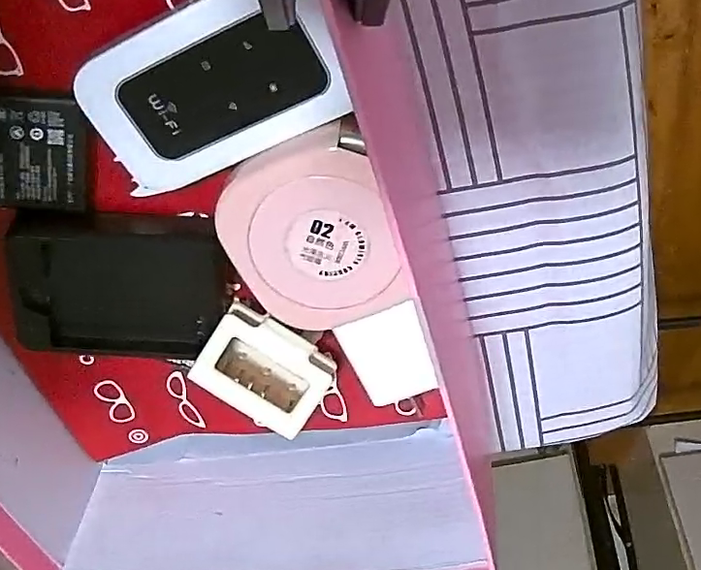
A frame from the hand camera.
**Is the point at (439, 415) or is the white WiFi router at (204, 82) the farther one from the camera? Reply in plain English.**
Between the point at (439, 415) and the white WiFi router at (204, 82), the greater distance from the camera belongs to the point at (439, 415).

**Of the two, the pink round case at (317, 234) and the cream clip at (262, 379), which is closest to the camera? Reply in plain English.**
In the depth comparison of the pink round case at (317, 234) and the cream clip at (262, 379), the closer one is the pink round case.

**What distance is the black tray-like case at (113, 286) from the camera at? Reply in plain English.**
From the viewpoint of this photo, the black tray-like case at (113, 286) is 28.1 centimetres away.

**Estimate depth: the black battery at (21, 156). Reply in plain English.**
The z-distance from the camera to the black battery at (21, 156) is 24.9 centimetres.

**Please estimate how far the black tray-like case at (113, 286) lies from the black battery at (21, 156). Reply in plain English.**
The vector from the black tray-like case at (113, 286) to the black battery at (21, 156) has a length of 6.4 centimetres.

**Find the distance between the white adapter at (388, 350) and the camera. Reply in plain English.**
The depth at the white adapter at (388, 350) is 28.5 centimetres.

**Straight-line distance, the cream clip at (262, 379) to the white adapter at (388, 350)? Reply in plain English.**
As the crow flies, the cream clip at (262, 379) to the white adapter at (388, 350) is 5.4 centimetres.

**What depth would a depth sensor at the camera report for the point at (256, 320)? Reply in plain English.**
The depth of the point at (256, 320) is 29.0 centimetres.

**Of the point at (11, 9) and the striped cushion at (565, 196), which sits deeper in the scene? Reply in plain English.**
Between the striped cushion at (565, 196) and the point at (11, 9), the one that lies farther from the camera is the striped cushion at (565, 196).

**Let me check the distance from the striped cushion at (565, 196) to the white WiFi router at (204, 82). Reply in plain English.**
From the striped cushion at (565, 196) to the white WiFi router at (204, 82) it is 14.4 centimetres.

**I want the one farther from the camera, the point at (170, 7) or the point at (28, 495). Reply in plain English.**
Of the point at (170, 7) and the point at (28, 495), the one sitting further away is the point at (28, 495).

